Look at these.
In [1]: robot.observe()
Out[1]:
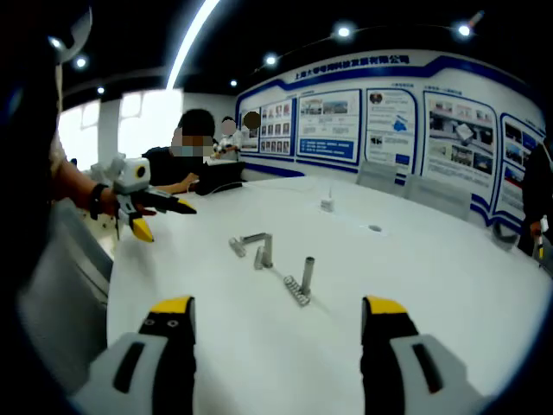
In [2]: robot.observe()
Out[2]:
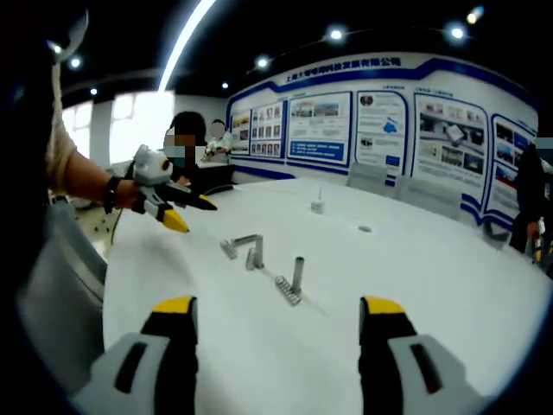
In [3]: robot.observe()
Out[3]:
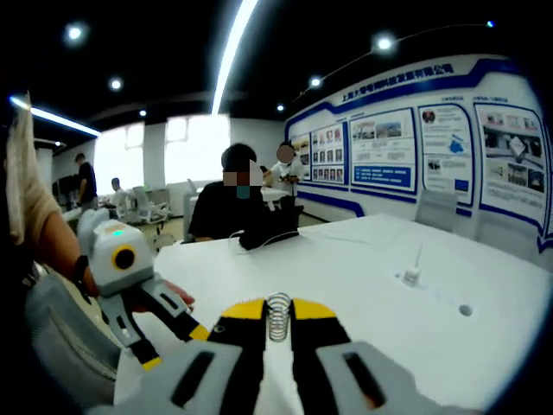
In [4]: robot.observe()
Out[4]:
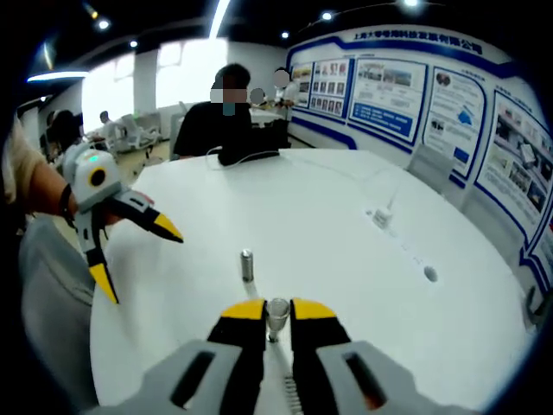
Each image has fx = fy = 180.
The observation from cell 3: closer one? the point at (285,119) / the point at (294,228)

point at (294,228)

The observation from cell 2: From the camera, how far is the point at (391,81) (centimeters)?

142

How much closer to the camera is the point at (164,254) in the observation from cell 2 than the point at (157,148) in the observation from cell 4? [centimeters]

281

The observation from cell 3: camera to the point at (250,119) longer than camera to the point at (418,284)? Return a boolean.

True

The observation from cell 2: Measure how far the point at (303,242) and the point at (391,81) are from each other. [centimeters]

232

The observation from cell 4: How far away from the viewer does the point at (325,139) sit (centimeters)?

306

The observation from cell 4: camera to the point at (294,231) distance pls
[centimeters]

33

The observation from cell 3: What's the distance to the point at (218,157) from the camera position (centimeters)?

421

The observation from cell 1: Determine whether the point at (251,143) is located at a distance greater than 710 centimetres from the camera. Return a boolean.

False

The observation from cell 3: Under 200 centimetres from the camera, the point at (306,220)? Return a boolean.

False

